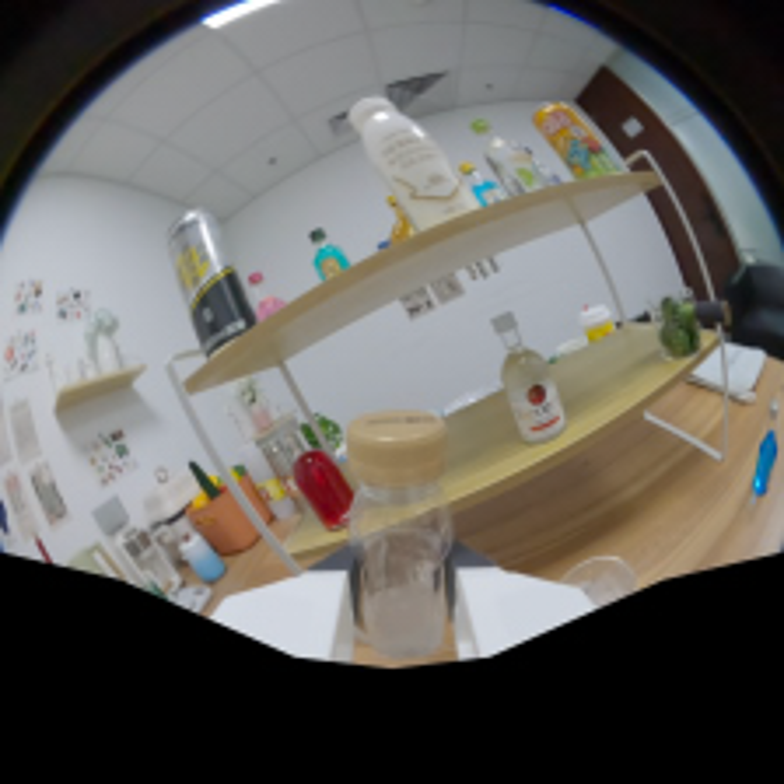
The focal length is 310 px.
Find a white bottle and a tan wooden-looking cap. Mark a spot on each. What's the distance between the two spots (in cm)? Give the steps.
White bottle: at (421, 180), depth ≈ 16.7 cm
Tan wooden-looking cap: at (386, 446), depth ≈ 8.6 cm
Difference in the image plane ≈ 16.0 cm
Depth difference = 16.7 - 8.6 = 8.1 cm
Total distance = √(difference in the image plane² + depth difference²) = √(16.0² + 8.1²) = 17.9 cm
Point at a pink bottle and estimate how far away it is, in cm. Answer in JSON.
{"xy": [264, 306], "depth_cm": 31.8}
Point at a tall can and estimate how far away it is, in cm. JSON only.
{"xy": [215, 299], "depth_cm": 20.1}
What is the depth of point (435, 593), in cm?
10.4
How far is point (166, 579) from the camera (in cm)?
48.7
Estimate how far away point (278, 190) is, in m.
1.854
